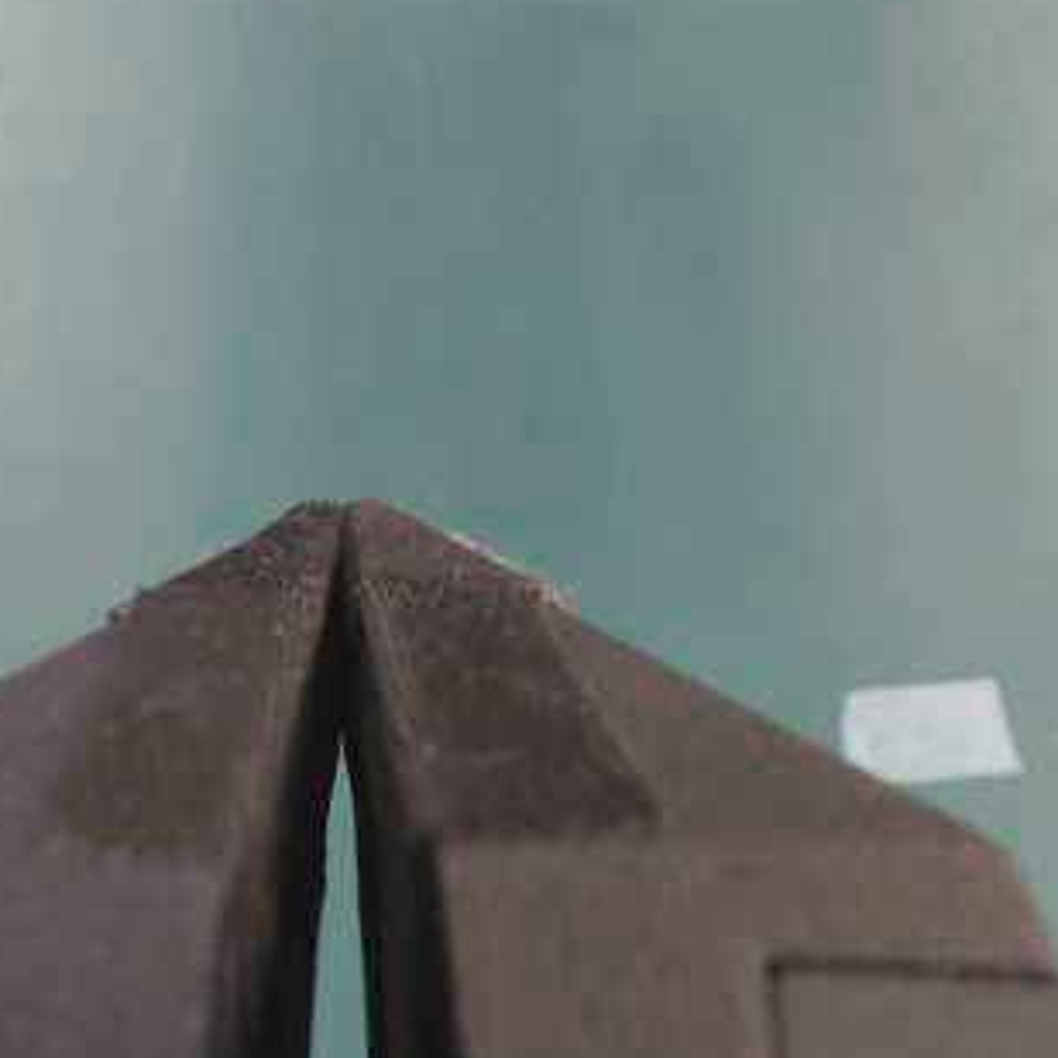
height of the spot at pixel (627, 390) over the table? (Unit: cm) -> roughly 0.0 cm
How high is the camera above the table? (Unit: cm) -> roughly 26.8 cm
